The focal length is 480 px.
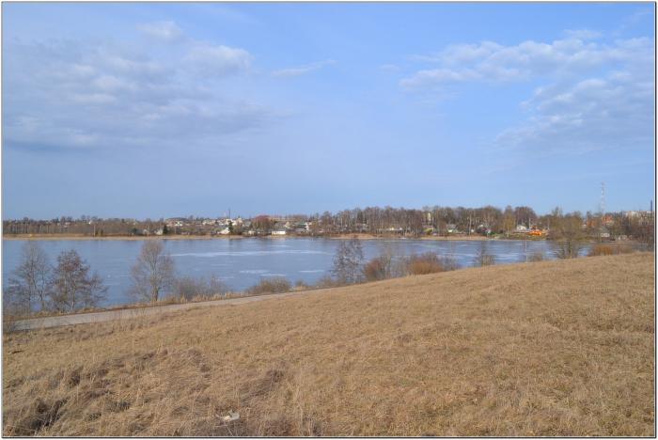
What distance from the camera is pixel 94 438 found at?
4.50 meters

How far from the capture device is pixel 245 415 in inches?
204

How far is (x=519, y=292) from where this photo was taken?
12.4m

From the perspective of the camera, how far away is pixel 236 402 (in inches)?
220

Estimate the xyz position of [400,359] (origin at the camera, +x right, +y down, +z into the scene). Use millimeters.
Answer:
(1098, 2130, 7254)

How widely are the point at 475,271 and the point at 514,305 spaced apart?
10.3 m

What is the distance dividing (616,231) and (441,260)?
2365 centimetres

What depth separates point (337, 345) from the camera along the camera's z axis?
8656mm

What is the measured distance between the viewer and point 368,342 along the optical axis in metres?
8.52

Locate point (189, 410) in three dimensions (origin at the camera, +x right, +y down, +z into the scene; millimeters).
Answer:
(-1543, 2104, 5254)

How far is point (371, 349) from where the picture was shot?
8.00 metres

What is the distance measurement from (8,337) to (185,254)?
50.9 meters

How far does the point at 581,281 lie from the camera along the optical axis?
42.2 ft

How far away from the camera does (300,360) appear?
25.8 ft

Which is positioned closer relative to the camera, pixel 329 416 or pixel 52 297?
pixel 329 416

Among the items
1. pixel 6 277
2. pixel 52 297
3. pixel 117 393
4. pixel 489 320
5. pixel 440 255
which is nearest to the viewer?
pixel 117 393

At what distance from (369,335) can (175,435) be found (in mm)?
5353

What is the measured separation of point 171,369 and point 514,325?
6044mm

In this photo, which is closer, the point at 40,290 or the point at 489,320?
the point at 489,320

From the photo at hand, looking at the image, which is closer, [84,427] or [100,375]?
[84,427]

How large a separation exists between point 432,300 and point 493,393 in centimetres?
760

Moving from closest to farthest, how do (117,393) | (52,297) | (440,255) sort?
(117,393), (52,297), (440,255)

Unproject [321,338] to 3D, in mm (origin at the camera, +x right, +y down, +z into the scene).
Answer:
(-141, 2371, 9477)
